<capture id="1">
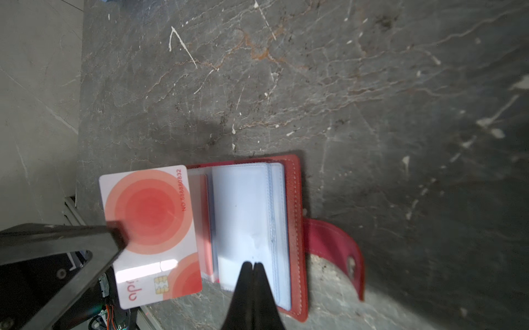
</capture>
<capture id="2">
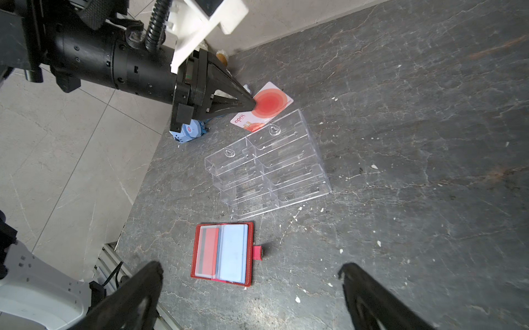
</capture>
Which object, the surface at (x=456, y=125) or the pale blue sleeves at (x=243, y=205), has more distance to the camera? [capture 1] pale blue sleeves at (x=243, y=205)
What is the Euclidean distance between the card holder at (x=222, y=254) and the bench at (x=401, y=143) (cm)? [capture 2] 36.3
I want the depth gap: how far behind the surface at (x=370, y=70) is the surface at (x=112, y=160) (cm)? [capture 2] 33.8
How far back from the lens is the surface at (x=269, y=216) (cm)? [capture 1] 13.2
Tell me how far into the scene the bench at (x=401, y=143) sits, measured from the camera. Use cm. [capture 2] 27.8
